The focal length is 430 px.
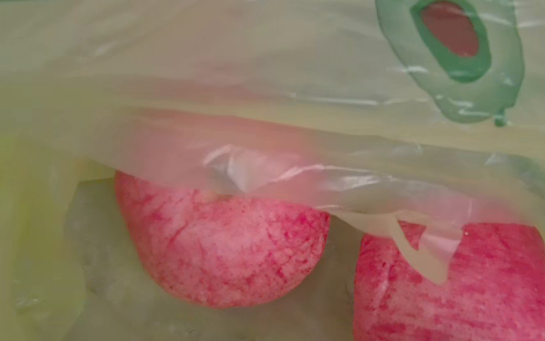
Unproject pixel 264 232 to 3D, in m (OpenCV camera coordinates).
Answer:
(-0.001, 0.019, 0.142)

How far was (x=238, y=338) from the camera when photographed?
6.80 inches

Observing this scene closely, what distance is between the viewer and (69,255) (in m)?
0.188

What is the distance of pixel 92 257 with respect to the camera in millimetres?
187

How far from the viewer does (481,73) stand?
121 millimetres

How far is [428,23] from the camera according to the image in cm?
12.3

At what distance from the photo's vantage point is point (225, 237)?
0.142 meters

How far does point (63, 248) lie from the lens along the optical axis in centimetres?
18.9

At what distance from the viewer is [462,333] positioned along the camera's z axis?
13.0 cm

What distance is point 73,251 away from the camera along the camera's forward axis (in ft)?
0.618
